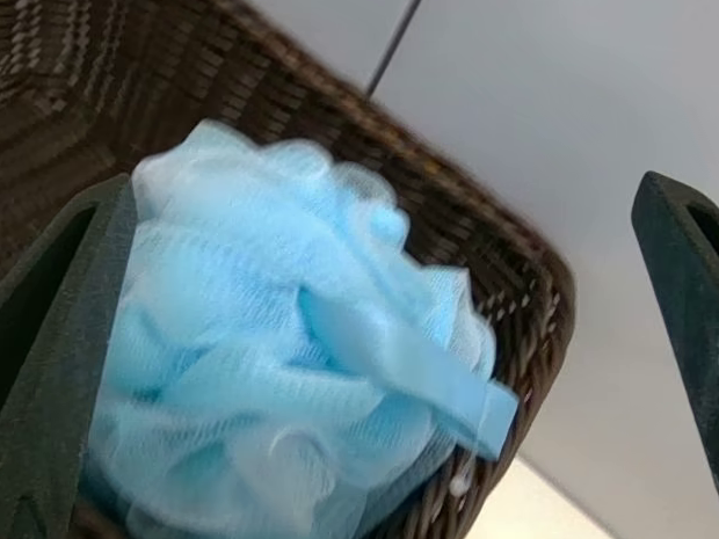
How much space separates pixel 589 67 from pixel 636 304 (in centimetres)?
9.3

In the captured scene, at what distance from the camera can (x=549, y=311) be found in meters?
0.27

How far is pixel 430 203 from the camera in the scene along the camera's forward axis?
30.0 centimetres

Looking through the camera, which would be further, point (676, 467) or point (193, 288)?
point (676, 467)

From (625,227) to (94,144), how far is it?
0.24 m

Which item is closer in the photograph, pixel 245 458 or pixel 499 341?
pixel 245 458

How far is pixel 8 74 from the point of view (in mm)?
345

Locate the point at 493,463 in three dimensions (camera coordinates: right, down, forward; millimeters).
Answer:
(38, 55, 219)

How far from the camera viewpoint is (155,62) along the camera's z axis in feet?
1.08

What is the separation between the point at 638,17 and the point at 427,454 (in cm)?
14.9

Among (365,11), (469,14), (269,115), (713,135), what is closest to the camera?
(713,135)

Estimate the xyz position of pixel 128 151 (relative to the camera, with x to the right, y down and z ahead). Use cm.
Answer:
(-11.1, -5.7, 35.4)

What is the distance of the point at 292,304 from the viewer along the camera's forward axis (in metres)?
0.20

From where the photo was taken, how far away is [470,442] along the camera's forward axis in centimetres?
21.0

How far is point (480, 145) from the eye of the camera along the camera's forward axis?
11.44 inches

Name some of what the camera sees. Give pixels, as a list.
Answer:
- blue mesh bath pouf (289,354)

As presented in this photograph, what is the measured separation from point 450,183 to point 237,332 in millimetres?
131

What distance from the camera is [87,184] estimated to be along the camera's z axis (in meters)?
0.34
